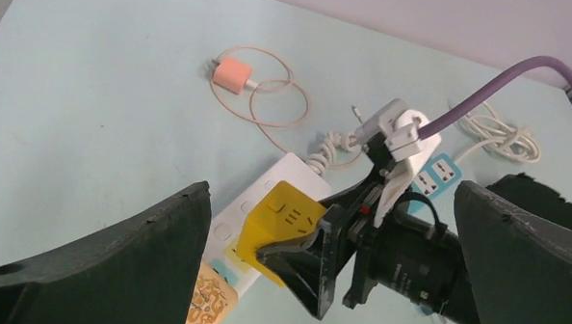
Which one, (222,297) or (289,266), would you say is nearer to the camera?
(289,266)

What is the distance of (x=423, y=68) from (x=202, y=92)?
1.452ft

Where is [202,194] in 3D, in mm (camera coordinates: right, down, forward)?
(-28, 11, 147)

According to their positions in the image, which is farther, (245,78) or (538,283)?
(245,78)

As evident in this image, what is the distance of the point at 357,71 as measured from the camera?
71.7cm

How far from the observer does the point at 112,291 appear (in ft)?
0.297

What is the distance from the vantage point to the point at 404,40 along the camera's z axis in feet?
2.681

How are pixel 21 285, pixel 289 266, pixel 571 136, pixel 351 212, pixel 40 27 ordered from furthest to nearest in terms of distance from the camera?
pixel 571 136
pixel 40 27
pixel 289 266
pixel 351 212
pixel 21 285

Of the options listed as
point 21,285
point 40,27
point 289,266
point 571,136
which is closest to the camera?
point 21,285

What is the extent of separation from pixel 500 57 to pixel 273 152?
24.40 inches

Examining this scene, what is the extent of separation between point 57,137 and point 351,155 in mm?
371

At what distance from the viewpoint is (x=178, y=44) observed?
24.36 inches

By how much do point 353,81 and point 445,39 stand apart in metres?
0.275

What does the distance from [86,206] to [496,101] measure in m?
0.756

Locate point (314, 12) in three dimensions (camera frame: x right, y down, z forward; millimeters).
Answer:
(54, -283, 768)

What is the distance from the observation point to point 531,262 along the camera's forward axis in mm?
87

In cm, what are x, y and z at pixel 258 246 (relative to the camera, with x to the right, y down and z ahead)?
(-2.2, 7.2, 36.4)

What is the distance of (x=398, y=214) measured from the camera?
29.6 cm

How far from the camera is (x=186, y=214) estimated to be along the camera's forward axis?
0.428 feet

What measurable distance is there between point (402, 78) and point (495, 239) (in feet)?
2.256

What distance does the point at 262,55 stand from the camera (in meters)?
0.662

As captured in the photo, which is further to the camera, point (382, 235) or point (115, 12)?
point (115, 12)

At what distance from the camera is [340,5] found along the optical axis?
761mm
